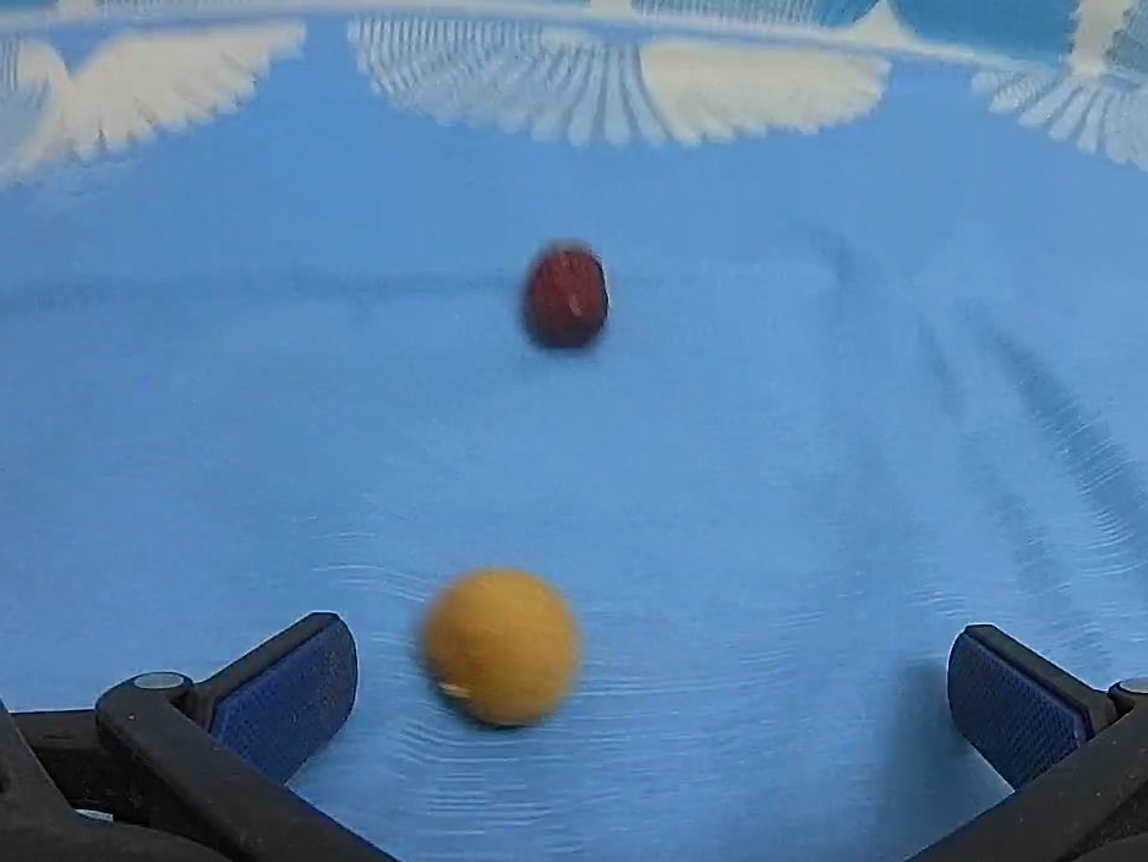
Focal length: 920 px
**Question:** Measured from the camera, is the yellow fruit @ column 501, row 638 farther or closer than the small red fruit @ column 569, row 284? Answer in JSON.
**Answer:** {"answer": "closer"}

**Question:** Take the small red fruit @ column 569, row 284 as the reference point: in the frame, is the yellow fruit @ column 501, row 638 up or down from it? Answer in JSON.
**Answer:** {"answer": "down"}

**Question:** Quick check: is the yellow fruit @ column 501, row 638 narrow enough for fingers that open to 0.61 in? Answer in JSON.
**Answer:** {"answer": false}

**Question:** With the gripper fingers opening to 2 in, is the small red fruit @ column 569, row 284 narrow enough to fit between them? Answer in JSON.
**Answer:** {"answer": true}

